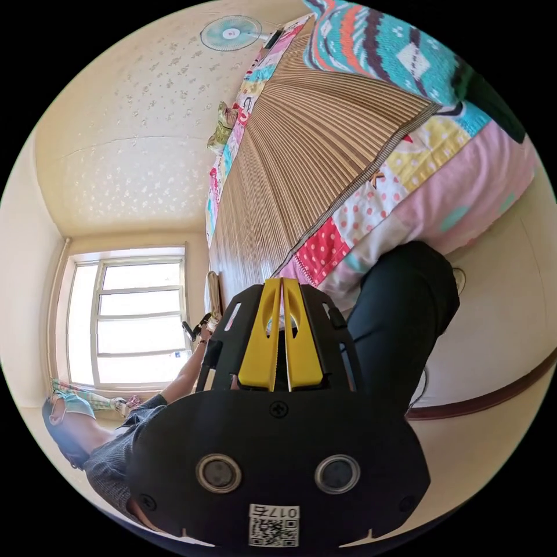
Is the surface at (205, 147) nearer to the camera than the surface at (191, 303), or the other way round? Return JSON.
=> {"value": "surface at (205, 147)"}
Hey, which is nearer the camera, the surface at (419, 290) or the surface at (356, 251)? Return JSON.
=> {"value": "surface at (419, 290)"}
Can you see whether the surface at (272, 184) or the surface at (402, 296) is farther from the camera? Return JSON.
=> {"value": "surface at (272, 184)"}
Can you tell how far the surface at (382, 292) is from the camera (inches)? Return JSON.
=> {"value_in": 7.7}
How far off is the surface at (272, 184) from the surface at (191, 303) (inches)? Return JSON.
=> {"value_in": 71.3}
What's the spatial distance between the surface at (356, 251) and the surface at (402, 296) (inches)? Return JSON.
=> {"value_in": 3.6}
